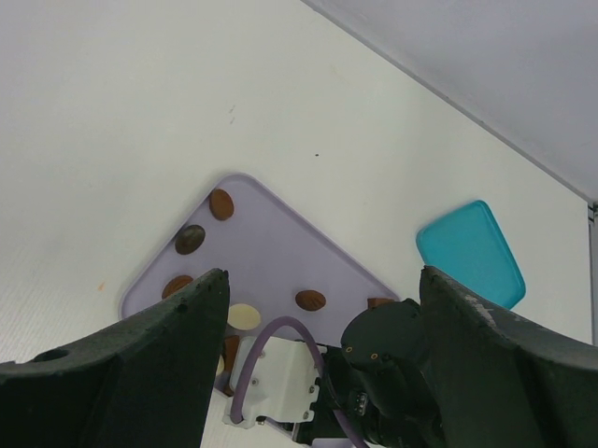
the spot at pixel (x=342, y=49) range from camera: 63.7 cm
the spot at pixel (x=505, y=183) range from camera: 73.4 cm
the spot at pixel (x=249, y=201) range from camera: 49.4 cm
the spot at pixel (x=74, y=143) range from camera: 42.9 cm
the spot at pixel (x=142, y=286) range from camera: 41.9 cm
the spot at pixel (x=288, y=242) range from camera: 50.4 cm
